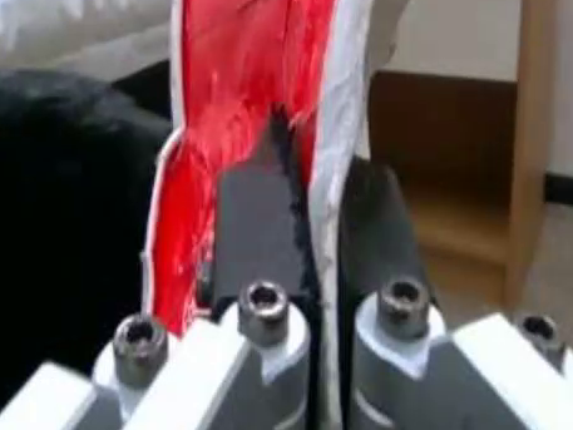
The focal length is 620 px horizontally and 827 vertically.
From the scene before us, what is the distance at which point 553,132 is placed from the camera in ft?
4.159

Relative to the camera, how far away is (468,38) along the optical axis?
91.9 cm

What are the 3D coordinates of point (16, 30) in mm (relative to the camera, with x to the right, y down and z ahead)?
(-271, -139, 590)

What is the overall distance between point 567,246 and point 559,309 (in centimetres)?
18.6

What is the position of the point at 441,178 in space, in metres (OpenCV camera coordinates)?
(0.294, -0.055, 1.202)

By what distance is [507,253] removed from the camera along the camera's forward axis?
39.51 inches

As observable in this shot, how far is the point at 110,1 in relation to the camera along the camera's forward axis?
70.8 cm

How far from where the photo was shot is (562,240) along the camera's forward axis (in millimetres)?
1178

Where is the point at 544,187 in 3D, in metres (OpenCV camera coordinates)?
(0.517, -0.045, 1.285)

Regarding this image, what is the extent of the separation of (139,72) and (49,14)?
0.186 metres

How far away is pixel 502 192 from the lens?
3.720ft

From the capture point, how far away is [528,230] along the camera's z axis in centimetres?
107.1

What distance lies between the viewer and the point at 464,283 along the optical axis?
1040mm

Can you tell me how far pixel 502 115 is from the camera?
1.146m
